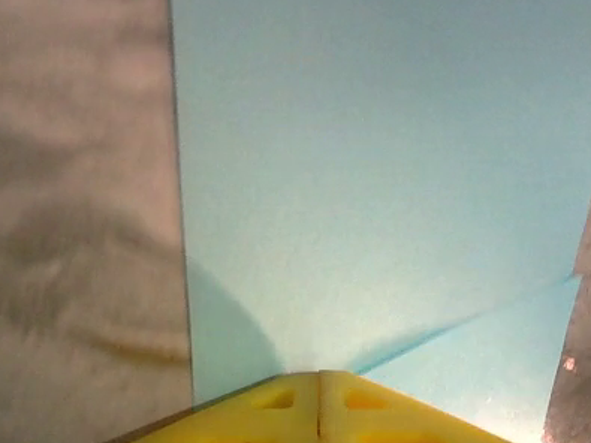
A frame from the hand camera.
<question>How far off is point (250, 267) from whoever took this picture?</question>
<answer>Point (250, 267) sits about 7.9cm away.</answer>
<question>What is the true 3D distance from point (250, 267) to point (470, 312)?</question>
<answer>My estimate is 6.4cm.</answer>
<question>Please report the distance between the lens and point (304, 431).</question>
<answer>That's 7.3cm.</answer>
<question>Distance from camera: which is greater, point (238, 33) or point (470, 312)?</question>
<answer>That would be point (470, 312).</answer>
